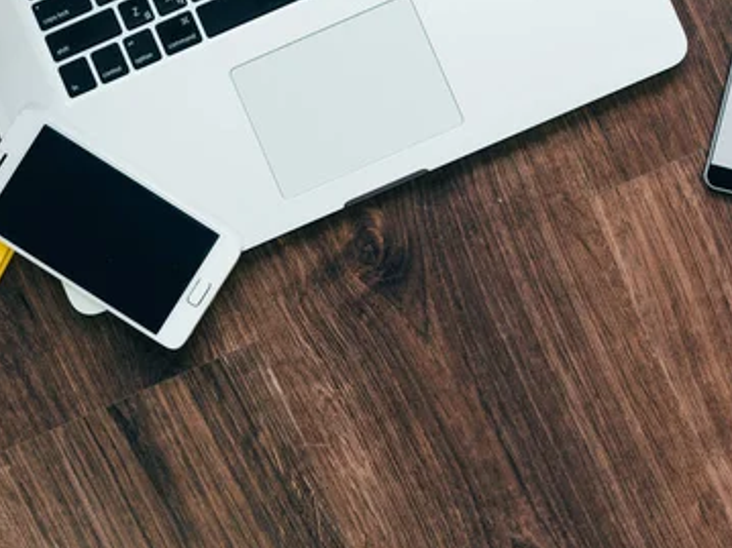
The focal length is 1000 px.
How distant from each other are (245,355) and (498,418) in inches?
7.3

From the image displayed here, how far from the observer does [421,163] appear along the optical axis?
2.25ft

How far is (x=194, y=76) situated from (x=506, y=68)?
0.21m

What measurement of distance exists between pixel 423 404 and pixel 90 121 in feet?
0.99

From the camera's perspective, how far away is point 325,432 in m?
0.70

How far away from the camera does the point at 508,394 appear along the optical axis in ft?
2.35

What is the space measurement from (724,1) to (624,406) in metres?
0.30

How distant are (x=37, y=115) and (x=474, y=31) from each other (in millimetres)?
297

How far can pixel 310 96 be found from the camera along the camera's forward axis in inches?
26.6

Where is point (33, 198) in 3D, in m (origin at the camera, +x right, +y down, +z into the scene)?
(-0.23, -0.05, 0.67)

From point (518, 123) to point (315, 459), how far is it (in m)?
0.27

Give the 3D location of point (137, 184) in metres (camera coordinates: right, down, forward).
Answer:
(-0.15, -0.06, 0.66)

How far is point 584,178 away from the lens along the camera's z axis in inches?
28.6

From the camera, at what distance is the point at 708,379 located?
0.73m

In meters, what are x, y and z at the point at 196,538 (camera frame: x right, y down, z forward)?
(-0.12, 0.19, 0.69)

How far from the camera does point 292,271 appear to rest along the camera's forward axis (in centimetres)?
70

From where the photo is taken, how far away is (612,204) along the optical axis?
0.73 metres

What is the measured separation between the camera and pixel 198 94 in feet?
2.17
